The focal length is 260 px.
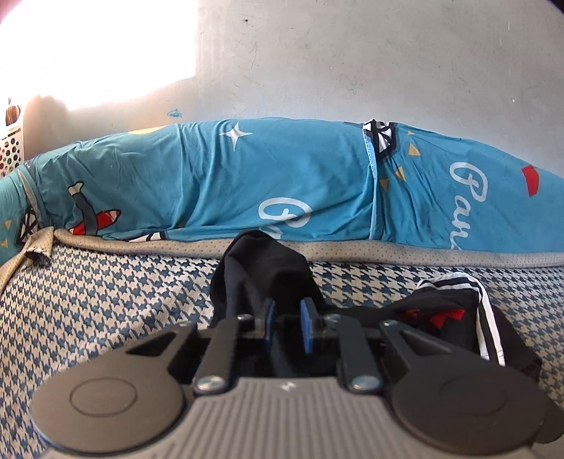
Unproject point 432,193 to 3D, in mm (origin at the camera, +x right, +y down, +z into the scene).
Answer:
(210, -72, 339)

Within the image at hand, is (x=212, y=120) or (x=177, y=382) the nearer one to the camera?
(x=177, y=382)

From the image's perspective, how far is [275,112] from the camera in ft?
1.267

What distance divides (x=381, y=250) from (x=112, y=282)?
38.0cm

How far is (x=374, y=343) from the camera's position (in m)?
0.084

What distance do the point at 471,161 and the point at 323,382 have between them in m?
0.412

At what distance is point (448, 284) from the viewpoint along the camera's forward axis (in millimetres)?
295

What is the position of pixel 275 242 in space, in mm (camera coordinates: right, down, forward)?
(-13, -1, 272)

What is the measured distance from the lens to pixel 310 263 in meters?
0.353

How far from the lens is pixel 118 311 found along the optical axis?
270 mm

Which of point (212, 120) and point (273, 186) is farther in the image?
point (212, 120)

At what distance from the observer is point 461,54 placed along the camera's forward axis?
11.49 inches

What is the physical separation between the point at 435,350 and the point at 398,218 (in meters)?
0.313

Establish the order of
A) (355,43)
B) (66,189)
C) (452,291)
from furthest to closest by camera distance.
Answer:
1. (66,189)
2. (355,43)
3. (452,291)

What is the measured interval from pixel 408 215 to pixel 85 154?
0.555 meters

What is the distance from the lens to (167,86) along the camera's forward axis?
366 mm

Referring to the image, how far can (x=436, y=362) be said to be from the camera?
0.203 ft

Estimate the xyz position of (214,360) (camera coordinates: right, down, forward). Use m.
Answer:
(-0.021, 0.034, 0.068)

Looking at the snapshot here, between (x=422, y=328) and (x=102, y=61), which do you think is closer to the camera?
(x=422, y=328)

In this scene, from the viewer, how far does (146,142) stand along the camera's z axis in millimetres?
349

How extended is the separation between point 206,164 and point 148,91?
21.2 cm

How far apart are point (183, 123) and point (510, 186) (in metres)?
0.583

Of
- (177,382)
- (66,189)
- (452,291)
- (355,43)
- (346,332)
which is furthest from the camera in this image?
(66,189)
